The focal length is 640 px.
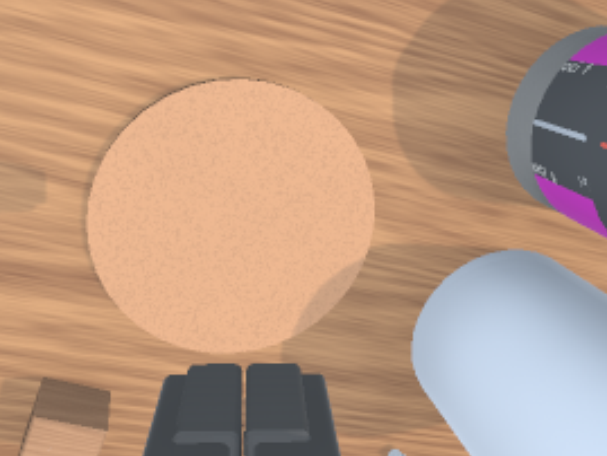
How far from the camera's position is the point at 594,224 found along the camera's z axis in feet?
0.644

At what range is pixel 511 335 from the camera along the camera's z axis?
0.198 metres

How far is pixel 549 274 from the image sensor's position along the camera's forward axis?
21.9 centimetres

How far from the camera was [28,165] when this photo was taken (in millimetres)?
188

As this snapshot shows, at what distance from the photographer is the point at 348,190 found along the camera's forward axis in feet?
0.692

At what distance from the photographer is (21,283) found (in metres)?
0.199

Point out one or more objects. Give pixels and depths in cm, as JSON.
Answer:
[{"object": "cube", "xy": [64, 434], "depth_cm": 19.6}, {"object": "coaster", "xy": [231, 215], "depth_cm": 20.4}]

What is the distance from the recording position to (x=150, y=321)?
210 mm
